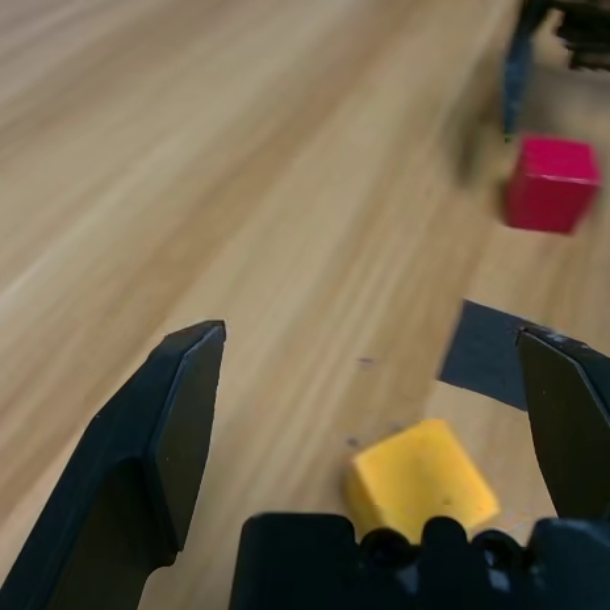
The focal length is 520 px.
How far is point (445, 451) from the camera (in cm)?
18.7
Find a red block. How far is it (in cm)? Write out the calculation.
Position in the image: (554, 184)
Opposite edges: (546, 230), (561, 140)
Size in the image = √((561 - 546)² + (230 - 140)²) = 91 px
Physical size ≈ 5.4 cm
Depth = focal length × physical size / size in the image = 520 × 5.4 / 91 = 30.9 cm
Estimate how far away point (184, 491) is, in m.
0.089
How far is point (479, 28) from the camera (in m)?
0.514
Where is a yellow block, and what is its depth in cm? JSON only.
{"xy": [417, 476], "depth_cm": 18.1}
